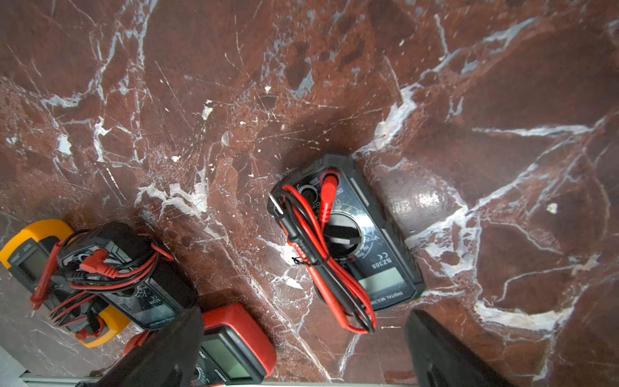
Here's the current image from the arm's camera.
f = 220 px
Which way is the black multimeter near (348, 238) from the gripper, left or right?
Right
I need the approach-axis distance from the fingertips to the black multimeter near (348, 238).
53 mm
